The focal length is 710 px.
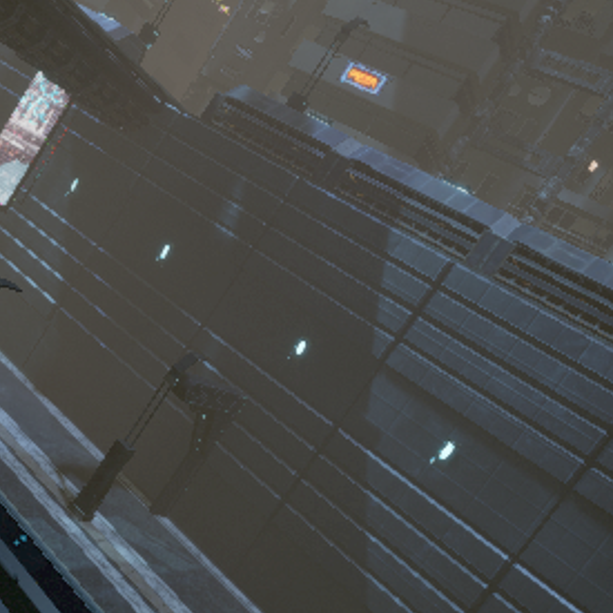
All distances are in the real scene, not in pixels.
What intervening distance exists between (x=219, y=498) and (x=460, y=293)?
388 inches

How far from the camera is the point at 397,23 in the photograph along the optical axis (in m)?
35.9

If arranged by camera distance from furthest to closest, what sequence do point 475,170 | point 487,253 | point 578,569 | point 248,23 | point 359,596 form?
point 248,23, point 475,170, point 487,253, point 359,596, point 578,569

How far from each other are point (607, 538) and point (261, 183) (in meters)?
14.9

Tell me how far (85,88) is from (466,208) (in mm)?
13356

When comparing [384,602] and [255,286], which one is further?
[255,286]

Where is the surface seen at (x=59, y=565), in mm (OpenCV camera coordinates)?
(-5970, 6238, 16107)

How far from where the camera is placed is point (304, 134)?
25.5 m

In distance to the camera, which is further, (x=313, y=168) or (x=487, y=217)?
(x=313, y=168)

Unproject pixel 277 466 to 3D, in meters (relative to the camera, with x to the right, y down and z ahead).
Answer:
(-1.02, 5.08, 22.27)

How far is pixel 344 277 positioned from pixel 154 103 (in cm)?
1036

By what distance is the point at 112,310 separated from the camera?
85.2 ft

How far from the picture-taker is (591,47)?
117 ft

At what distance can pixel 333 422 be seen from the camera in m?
22.5

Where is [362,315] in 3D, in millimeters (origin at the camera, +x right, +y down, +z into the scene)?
(1570, 340, 22794)

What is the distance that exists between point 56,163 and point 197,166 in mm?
7116

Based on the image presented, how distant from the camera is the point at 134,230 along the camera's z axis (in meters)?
26.8

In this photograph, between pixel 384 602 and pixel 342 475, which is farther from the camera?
pixel 342 475

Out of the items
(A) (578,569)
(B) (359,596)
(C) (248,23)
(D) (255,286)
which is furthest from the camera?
(C) (248,23)

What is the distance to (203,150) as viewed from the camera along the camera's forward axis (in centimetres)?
2635

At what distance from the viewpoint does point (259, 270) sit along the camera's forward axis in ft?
79.4

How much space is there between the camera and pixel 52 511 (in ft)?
60.0

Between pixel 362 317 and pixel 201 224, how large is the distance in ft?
22.9
